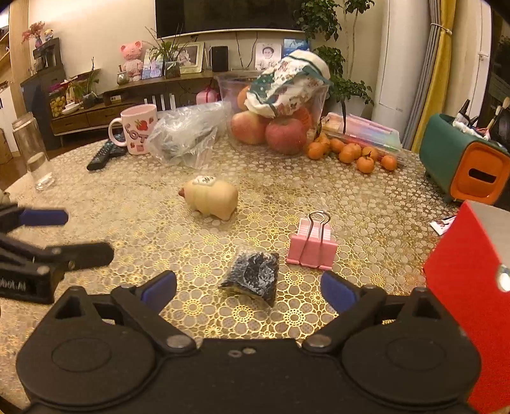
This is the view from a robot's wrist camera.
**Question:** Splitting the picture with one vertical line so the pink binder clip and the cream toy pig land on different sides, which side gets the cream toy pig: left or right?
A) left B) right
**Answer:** A

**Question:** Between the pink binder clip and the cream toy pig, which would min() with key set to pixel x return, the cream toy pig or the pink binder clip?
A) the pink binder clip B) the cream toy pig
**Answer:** B

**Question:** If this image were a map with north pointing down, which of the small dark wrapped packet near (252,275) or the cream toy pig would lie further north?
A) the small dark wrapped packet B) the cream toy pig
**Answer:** A

